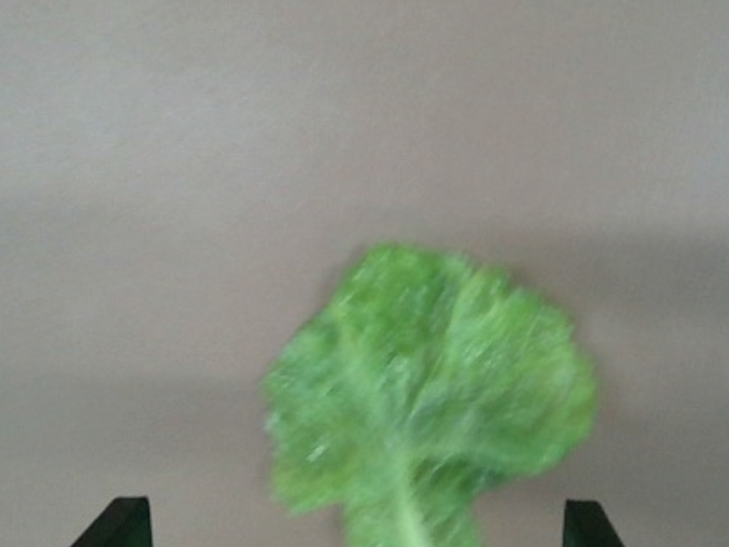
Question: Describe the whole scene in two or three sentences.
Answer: A bright green, crinkled leaf that looks like lettuce lies on a plain greyish-brown surface, with its lower end cut off by the bottom edge of the photo. Two dark gripper tips show at the bottom, one on each side of the leaf. The picture is slightly blurry, and soft shadows fall across the surface.

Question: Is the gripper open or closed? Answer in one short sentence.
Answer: The gripper is open.

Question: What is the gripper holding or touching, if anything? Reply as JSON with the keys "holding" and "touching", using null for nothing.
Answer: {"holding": null, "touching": null}

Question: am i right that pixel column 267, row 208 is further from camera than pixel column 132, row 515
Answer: Yep.

